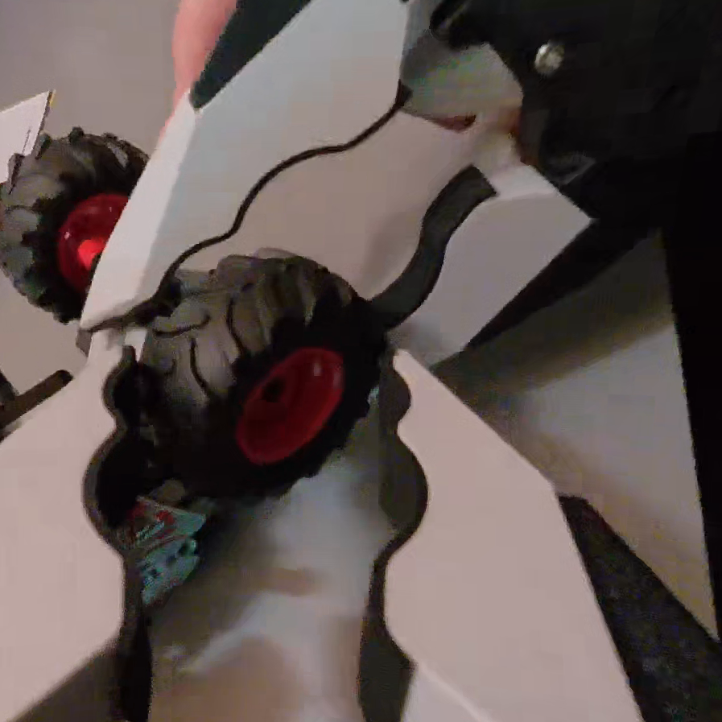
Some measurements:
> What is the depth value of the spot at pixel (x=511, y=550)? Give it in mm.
Approx. 87 mm
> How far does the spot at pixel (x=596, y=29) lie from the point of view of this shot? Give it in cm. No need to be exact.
Approx. 13 cm
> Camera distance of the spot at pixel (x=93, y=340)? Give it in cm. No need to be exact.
Approx. 16 cm
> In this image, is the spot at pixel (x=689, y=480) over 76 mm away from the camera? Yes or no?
Yes
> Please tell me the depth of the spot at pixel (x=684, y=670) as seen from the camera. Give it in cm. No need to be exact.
Approx. 7 cm
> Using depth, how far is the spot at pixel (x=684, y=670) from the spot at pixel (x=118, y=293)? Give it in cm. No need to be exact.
Approx. 13 cm
